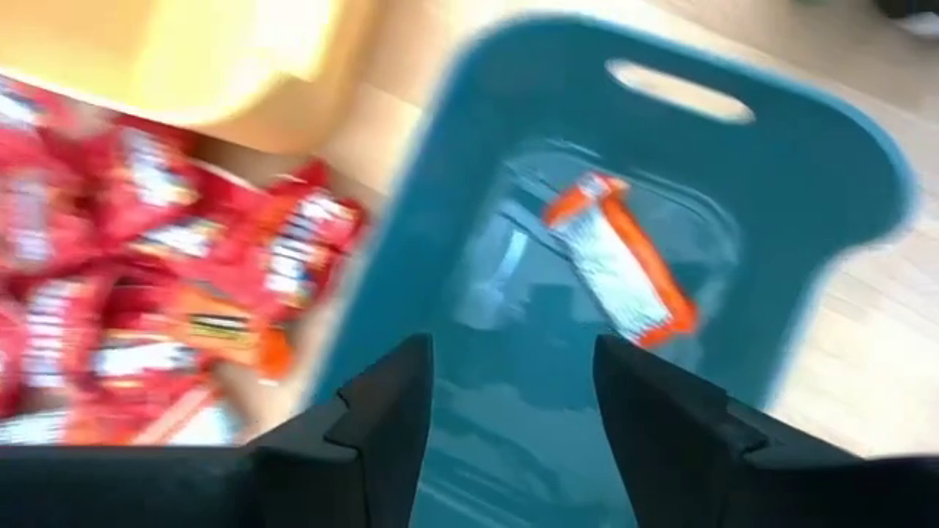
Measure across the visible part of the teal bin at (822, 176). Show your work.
Real size ≈ 14.3 cm
Edges: (389, 212), (781, 380)
Size in pixels = √((781 - 389)² + (380 - 212)²) = 426 px
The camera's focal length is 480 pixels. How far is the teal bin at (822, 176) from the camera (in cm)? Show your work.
Depth = focal length · real size / size in pixels = 480 · 14.3 / 426 = 16.1 cm
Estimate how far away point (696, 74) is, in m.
0.15
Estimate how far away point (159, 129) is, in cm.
24.1
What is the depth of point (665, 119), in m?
0.18
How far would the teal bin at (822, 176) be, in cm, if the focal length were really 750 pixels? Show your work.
Depth = focal length · real size / size in pixels = 750 · 14.3 / 426 = 25.2 cm
